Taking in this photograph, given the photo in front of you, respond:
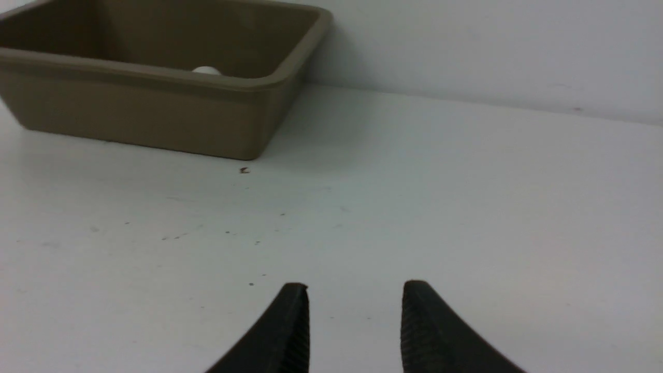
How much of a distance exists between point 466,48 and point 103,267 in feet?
1.432

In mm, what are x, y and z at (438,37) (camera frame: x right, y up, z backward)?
(111, 181, -542)

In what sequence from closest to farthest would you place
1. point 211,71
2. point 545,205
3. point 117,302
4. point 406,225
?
point 117,302 < point 406,225 < point 545,205 < point 211,71

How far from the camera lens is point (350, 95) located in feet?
1.880

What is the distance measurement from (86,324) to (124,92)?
19.9cm

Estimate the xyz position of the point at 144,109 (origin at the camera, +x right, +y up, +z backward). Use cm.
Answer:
(-17.1, 7.4, -41.0)

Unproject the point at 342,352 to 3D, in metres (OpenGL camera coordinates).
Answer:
(0.001, -0.095, -0.285)

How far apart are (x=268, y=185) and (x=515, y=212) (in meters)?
0.216

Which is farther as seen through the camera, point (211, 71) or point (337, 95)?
point (337, 95)

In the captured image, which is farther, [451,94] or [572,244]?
[451,94]

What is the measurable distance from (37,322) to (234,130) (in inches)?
8.10

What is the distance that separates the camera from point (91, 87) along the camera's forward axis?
0.399 metres

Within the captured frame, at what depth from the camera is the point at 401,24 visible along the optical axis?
1.771ft

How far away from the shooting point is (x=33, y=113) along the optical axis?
441mm

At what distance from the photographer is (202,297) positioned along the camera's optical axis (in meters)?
0.311

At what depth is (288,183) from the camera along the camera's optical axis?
0.420 meters

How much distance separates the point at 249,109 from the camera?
0.392 m

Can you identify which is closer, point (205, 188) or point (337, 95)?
point (205, 188)

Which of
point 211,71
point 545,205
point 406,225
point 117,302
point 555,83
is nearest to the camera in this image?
point 117,302

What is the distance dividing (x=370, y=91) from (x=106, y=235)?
352 millimetres

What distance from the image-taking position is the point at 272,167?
0.439m

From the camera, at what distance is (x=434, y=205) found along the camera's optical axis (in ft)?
1.334

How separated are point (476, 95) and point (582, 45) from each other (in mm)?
122
